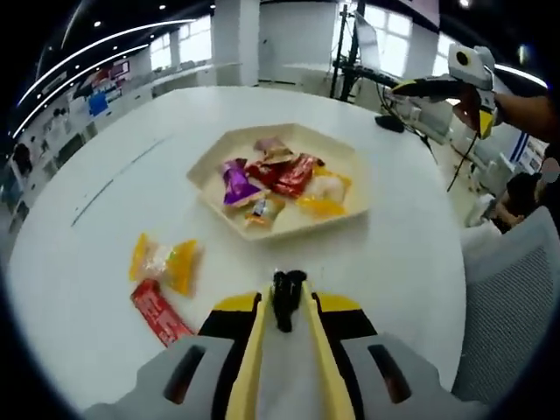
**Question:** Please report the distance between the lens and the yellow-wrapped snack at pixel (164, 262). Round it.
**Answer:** 0.13 m

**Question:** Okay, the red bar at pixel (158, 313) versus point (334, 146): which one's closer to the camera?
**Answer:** the red bar at pixel (158, 313)

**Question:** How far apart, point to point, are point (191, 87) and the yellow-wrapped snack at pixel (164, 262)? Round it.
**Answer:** 3.04 m

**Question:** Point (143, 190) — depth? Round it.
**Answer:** 0.21 m

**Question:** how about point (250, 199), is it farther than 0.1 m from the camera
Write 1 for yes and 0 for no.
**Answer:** 1

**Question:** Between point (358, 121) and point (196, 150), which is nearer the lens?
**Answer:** point (196, 150)

